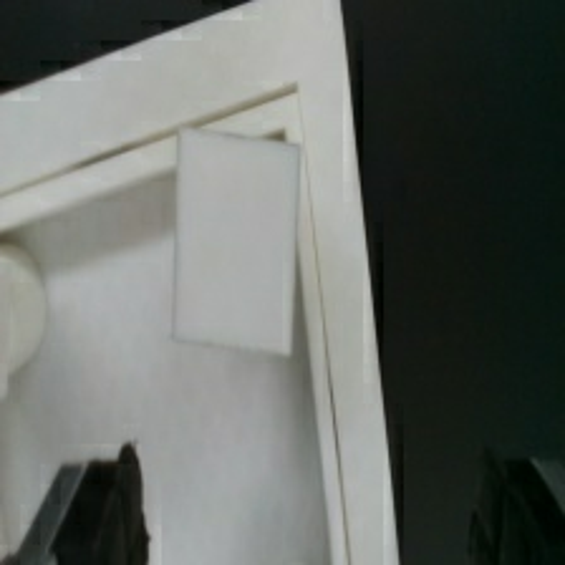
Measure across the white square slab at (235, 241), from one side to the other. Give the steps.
Physical size ≈ 3.0 cm
Edges: (177, 239), (296, 244)
Size in the image = √((296 - 177)² + (244 - 239)²) = 119 px
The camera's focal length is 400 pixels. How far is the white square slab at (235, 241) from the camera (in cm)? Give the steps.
Depth = focal length · physical size / size in the image = 400 · 3.0 / 119 = 10.1 cm
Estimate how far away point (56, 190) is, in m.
0.16
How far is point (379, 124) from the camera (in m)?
0.19
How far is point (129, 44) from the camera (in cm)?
18.1
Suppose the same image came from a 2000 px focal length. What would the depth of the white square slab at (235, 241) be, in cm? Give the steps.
Depth = focal length · physical size / size in the image = 2000 · 3.0 / 119 = 50.4 cm
